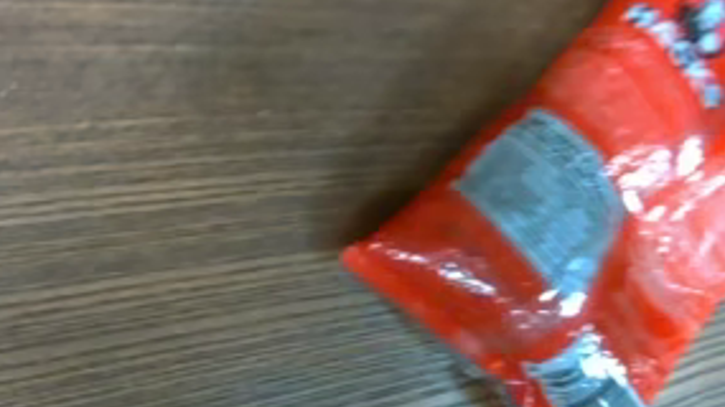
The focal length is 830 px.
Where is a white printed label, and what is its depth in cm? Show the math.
Location: (535, 184)
Edges: (497, 140), (605, 251)
Span in pixels = √((605 − 497)² + (251 − 140)²) = 155 px
Physical span ≈ 3.9 cm
Depth = focal length × physical span / span in pixels = 830 × 3.9 / 155 = 20.9 cm
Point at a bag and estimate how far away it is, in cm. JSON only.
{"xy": [563, 258], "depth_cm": 20.5}
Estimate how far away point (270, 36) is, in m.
0.184
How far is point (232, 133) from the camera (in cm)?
18.5
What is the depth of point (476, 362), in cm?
22.0
